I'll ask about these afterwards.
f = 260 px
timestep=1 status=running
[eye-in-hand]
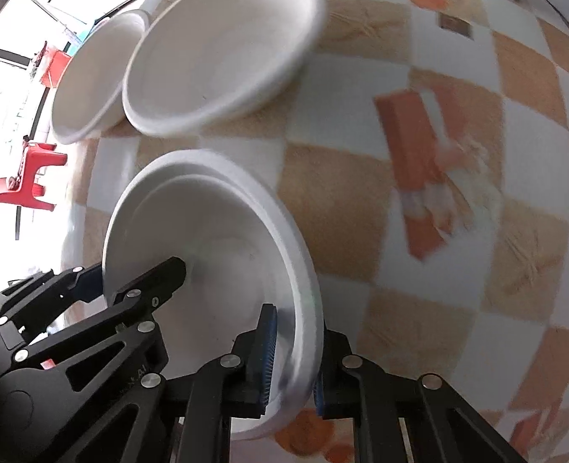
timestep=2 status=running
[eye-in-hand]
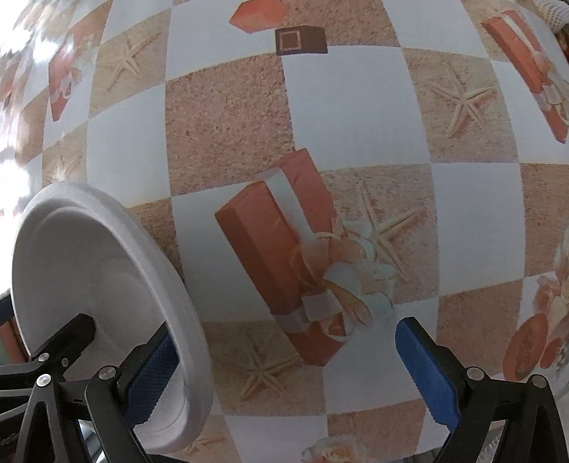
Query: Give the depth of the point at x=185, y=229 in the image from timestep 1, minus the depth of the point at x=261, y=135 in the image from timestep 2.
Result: 2.8 cm
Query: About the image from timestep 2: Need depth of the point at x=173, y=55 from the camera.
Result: 11.7 cm
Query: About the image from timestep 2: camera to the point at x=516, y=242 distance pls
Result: 10.3 cm
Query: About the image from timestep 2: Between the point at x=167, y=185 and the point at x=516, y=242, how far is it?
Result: 19.2 cm
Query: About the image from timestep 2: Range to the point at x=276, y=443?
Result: 13.0 cm
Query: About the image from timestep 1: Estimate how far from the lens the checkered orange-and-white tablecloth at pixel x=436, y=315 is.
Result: 12.7 cm
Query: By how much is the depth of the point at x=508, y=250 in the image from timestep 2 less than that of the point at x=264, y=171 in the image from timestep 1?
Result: 5.5 cm
